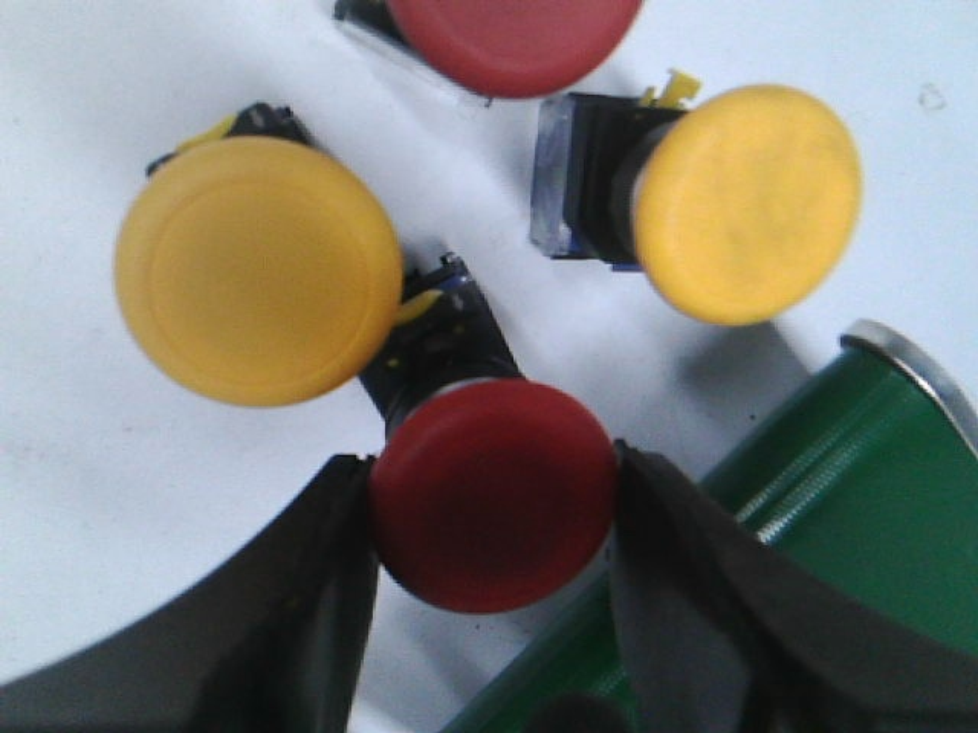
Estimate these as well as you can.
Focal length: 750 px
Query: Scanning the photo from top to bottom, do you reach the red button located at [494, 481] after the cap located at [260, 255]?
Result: yes
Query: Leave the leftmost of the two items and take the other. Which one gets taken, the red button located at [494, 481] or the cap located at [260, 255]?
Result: the red button
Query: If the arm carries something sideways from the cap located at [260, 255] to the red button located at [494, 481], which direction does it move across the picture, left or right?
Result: right
